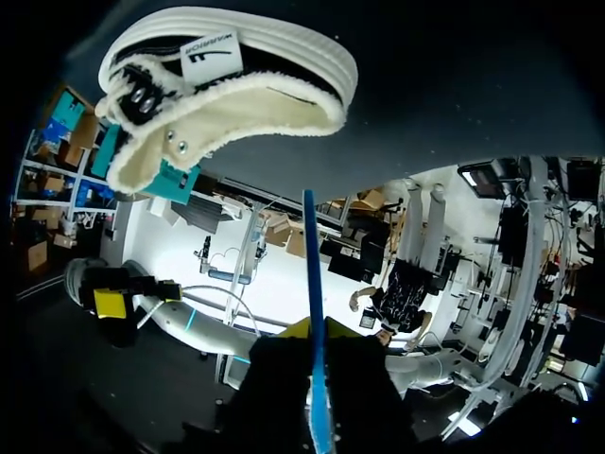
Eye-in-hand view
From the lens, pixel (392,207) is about 2.38 m away.
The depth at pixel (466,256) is 3.44 m.
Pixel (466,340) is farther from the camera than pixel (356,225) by 1.36 m.
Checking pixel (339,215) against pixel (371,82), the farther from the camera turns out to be pixel (339,215).
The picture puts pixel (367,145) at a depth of 0.21 m.
